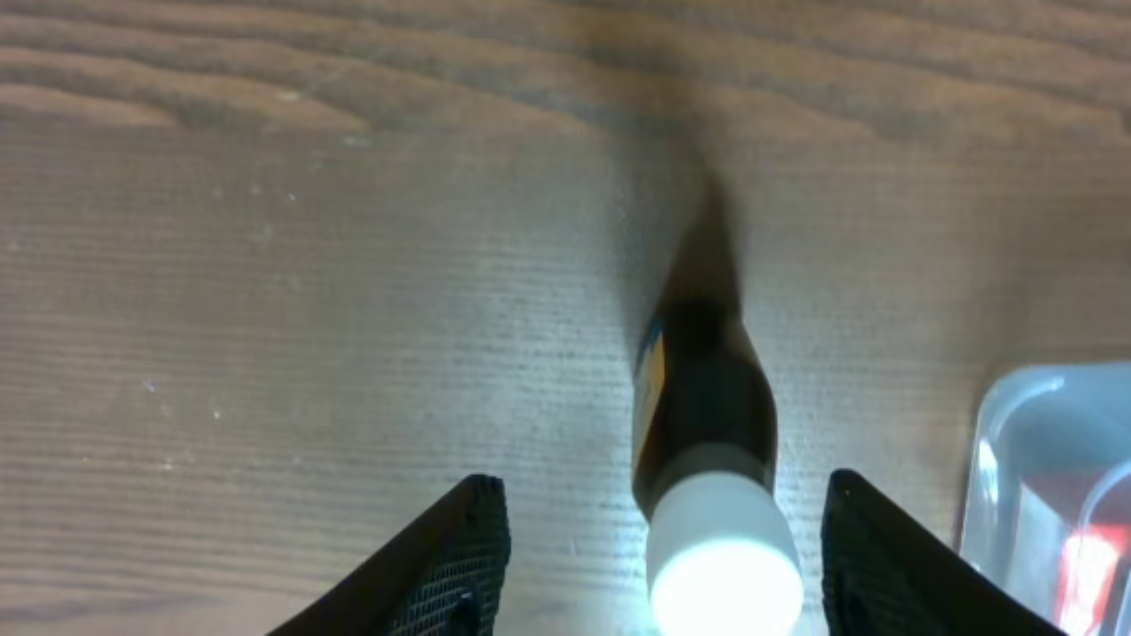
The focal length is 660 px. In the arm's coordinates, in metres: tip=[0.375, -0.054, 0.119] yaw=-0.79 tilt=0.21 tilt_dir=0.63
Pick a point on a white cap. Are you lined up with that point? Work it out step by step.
White cap: at (726, 582)
Going straight down, the gripper lands at: (631, 280)
Offset right in the image ~ 0.017 m
Offset up in the image ~ -0.028 m
Image right, in the arm's axes = (cos(yaw), sin(yaw)) = (cos(-0.79), sin(-0.79)) = (0.704, -0.710)
Image up, in the arm's axes = (-sin(yaw), cos(yaw)) = (0.710, 0.704)
Move = offset right * image right + offset up * image up = 0.017 * (0.704, -0.710) + (-0.028) * (0.710, 0.704) = (-0.008, -0.032) m
Target = tip + move = (0.375, -0.054) + (-0.008, -0.032) = (0.367, -0.086) m
Distance to move = sqrt((-0.008)**2 + (-0.032)**2) = 0.033 m
Lined up (within 0.02 m)? 0.033 >= 0.02, so no
